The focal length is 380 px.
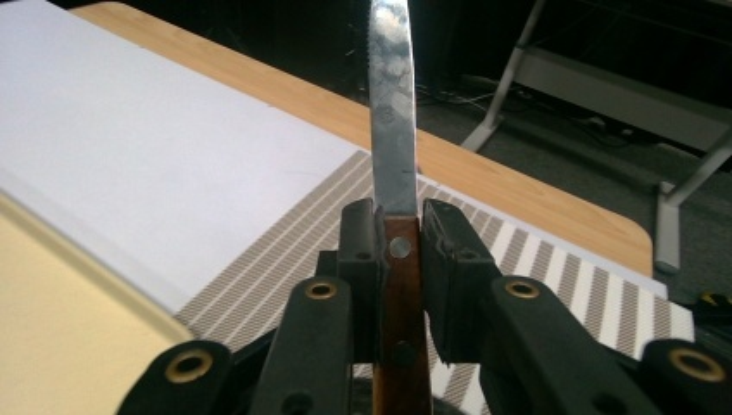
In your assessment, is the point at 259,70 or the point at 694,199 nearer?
the point at 259,70

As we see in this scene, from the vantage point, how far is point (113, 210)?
281 millimetres

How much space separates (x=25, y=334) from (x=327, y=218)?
196mm

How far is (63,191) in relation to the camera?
0.945 ft

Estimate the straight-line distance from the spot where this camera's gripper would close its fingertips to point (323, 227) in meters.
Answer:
0.189

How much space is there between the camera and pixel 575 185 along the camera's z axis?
1.461 m

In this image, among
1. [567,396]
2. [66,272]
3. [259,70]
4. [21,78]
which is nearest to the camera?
[567,396]

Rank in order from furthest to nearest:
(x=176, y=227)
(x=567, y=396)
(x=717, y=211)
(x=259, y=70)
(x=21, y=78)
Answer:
(x=717, y=211) > (x=259, y=70) > (x=21, y=78) > (x=176, y=227) > (x=567, y=396)

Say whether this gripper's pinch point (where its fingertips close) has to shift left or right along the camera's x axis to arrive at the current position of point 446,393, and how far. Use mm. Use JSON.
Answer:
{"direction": "right", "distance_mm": 39}

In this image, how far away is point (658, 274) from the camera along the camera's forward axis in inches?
47.85

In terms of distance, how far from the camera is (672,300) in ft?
3.769

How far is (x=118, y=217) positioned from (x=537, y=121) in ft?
6.012

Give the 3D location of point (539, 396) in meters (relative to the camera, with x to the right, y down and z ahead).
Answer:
(0.023, 0.025, 0.050)

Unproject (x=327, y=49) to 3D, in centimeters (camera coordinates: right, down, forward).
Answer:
(-16.5, -68.1, 161.6)

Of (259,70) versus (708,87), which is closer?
(259,70)

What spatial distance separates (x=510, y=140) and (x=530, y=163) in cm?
14.9

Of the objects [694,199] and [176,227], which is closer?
[176,227]

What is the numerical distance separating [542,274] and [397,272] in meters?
0.249

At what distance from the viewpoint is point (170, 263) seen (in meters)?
0.256

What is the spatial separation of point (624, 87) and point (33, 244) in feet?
5.311

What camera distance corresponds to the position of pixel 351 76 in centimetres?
169.6

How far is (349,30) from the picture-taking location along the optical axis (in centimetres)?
155.4

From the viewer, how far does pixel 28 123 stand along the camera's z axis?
337 mm

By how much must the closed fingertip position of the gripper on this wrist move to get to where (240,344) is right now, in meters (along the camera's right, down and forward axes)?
(-0.083, 0.076, 0.112)

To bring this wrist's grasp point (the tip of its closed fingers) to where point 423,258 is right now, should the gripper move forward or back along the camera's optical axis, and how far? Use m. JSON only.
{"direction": "back", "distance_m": 0.023}

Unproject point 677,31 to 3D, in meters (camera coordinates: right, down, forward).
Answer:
(1.032, -0.579, 1.233)

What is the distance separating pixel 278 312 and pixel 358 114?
0.901ft
